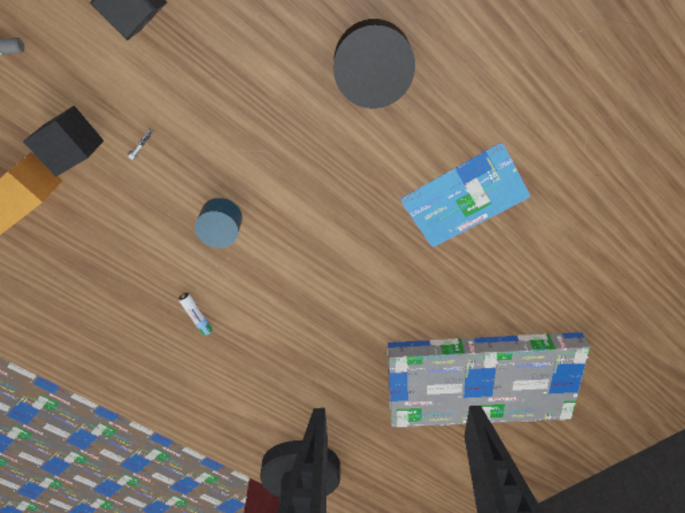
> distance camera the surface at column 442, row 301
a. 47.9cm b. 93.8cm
a.
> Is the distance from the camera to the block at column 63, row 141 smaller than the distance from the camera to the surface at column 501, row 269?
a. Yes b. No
a.
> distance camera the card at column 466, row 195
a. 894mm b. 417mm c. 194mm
b.
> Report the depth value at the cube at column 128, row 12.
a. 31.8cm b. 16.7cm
a.
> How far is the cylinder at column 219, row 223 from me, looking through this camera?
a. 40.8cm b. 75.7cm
a.
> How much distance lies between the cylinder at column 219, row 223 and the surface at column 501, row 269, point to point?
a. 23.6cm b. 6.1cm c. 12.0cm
a.
